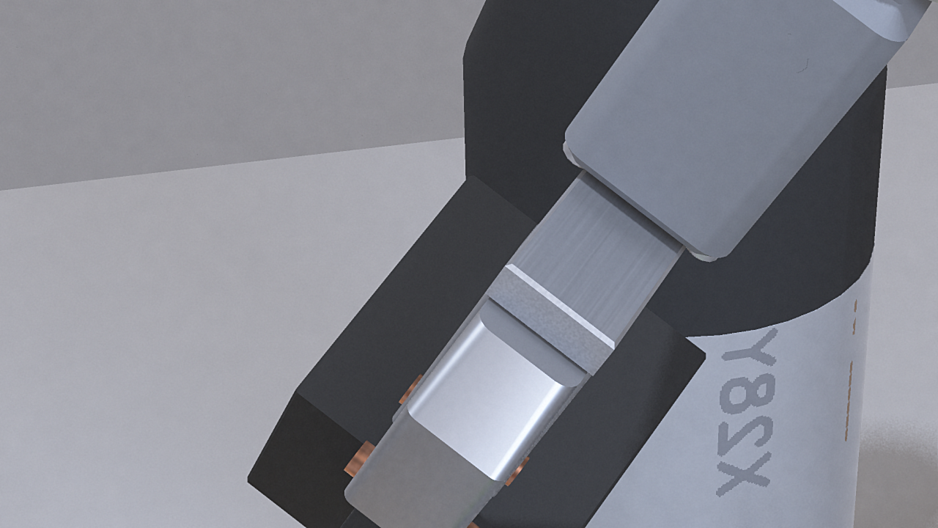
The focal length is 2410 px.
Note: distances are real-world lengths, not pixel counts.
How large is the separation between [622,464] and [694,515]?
0.381 feet

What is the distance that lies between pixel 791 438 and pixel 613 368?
0.114 m

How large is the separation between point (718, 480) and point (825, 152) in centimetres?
6.5

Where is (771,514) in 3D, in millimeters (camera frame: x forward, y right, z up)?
(443, 56, -46)

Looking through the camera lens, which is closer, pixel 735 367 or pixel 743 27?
pixel 743 27

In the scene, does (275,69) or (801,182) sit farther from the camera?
(275,69)

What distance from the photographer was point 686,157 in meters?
0.278

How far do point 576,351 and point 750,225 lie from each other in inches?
1.05

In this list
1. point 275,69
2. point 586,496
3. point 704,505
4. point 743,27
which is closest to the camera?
point 743,27

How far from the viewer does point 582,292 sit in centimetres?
27.4

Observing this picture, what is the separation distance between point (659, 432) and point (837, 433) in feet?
0.127

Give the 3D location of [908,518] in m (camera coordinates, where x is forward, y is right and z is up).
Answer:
(0.622, 0.114, -0.066)

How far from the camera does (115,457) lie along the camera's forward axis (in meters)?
0.653

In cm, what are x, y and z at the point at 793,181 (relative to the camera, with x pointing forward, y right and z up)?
(40.8, 5.5, 1.4)

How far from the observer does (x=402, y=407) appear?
0.974 feet

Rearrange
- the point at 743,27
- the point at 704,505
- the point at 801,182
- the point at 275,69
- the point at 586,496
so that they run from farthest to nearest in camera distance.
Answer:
1. the point at 275,69
2. the point at 704,505
3. the point at 801,182
4. the point at 586,496
5. the point at 743,27

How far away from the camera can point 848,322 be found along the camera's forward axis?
1.431 feet

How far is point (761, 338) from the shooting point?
422 millimetres

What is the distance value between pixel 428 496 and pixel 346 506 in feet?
0.205

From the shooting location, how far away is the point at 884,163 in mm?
790

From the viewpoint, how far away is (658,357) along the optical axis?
1.091 feet

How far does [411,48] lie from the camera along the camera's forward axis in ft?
9.835
